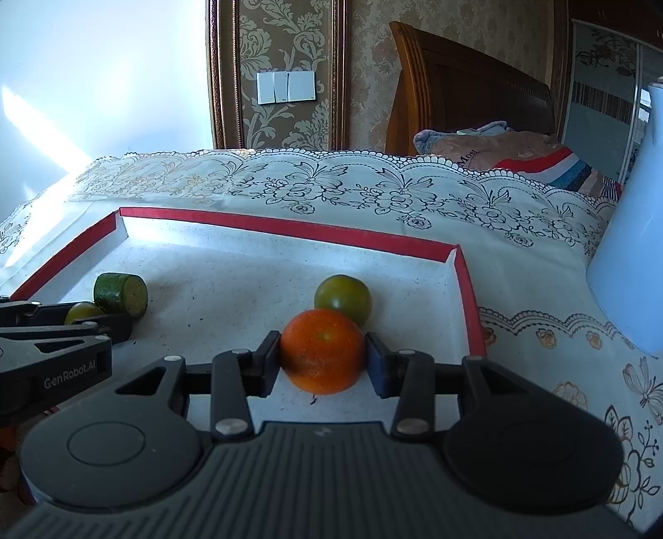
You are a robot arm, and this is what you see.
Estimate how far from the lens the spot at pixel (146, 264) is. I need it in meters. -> 0.24 m
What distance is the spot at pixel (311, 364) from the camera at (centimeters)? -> 12 cm
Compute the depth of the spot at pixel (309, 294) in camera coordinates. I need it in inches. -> 8 in
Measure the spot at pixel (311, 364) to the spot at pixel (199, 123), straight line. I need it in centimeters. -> 77 cm
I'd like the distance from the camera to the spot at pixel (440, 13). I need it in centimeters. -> 89 cm
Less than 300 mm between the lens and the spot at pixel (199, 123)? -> no
